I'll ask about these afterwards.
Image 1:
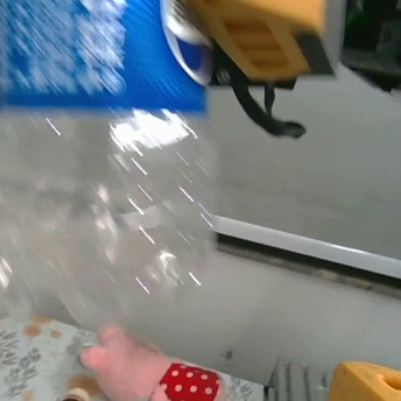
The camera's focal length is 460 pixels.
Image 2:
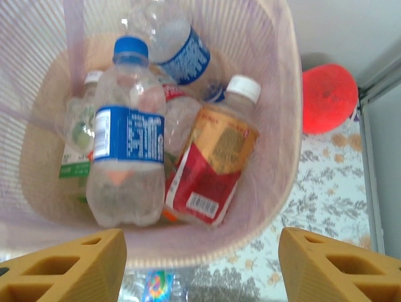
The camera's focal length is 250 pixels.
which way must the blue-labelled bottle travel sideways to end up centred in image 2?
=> Right.
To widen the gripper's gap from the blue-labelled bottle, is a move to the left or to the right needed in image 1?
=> Right.
